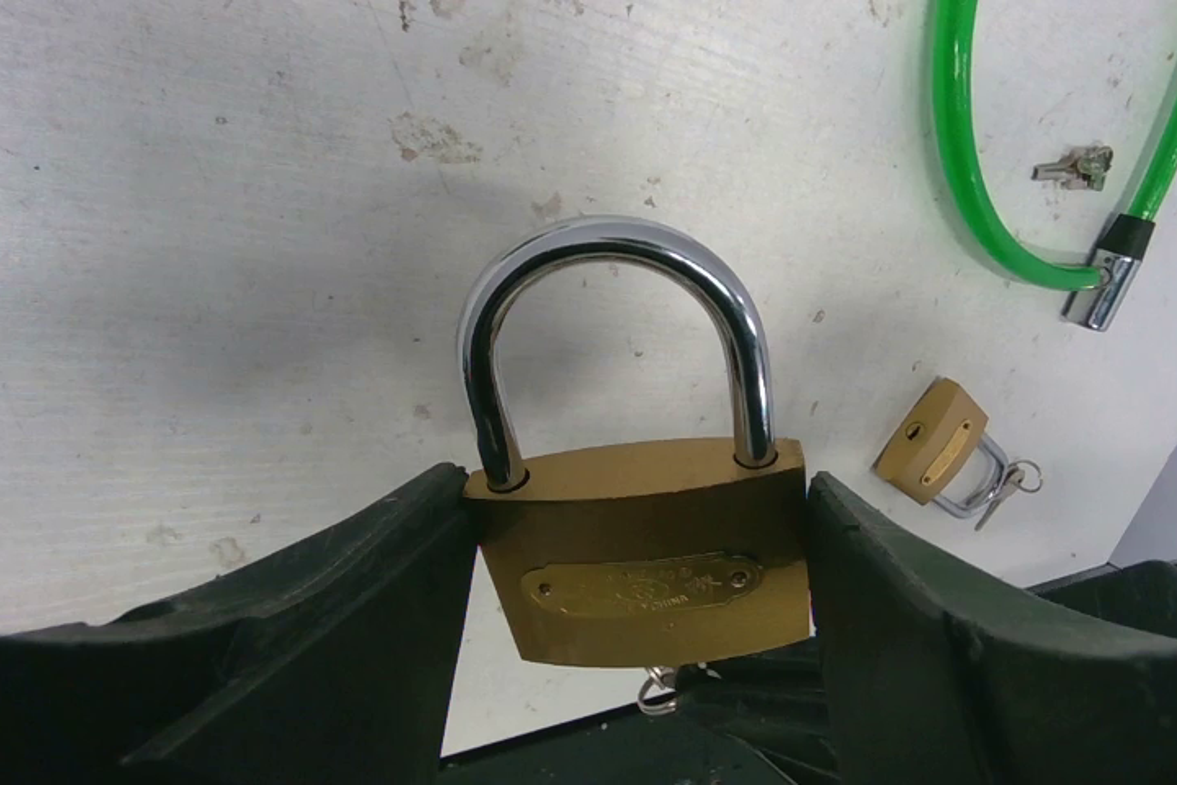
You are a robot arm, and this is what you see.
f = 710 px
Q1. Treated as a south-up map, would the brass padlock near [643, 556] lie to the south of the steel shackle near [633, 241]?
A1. No.

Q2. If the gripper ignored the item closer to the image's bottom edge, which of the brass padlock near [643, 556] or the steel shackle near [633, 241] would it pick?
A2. The steel shackle.

